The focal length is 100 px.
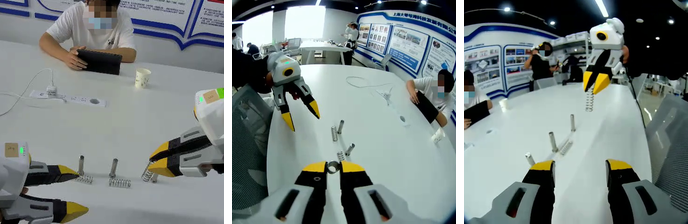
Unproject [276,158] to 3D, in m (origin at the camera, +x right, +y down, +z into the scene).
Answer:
(-0.192, 0.134, 0.212)

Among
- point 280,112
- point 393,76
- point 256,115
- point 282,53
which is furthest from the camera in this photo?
point 393,76

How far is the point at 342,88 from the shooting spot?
531 millimetres

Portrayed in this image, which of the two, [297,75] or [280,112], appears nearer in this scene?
[297,75]

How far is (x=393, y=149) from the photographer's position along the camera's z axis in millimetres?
315

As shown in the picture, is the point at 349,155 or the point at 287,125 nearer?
the point at 349,155

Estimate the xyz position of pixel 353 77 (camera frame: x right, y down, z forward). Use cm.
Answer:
(6.9, -25.1, 68.0)

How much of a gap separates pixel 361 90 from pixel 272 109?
47.3cm

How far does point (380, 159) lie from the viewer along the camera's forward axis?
0.278 metres

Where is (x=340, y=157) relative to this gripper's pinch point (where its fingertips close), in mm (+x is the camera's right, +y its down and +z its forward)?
(2, 66, 140)

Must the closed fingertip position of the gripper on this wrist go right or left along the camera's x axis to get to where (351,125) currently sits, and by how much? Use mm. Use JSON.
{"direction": "right", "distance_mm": 35}

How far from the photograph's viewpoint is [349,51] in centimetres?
234.7

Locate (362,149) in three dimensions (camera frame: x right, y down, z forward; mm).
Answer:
(63, 120, 297)

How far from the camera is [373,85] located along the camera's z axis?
649 mm

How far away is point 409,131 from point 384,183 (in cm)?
28.9

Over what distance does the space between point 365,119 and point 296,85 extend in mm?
289

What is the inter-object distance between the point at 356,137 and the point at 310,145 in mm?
153

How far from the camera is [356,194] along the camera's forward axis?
0.150 ft

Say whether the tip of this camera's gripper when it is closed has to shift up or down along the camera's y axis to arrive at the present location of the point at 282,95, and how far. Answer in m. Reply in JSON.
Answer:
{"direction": "up", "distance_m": 0.107}

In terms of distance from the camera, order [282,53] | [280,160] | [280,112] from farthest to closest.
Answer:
[280,112] > [280,160] > [282,53]

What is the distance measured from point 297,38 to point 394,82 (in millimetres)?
3323

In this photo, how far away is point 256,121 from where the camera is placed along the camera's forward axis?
0.776ft

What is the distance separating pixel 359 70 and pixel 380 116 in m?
0.570

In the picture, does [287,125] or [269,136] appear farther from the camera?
[287,125]

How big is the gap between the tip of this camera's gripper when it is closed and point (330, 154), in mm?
155

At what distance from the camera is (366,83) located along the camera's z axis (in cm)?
65.0

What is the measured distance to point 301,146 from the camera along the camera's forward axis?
10.25 inches
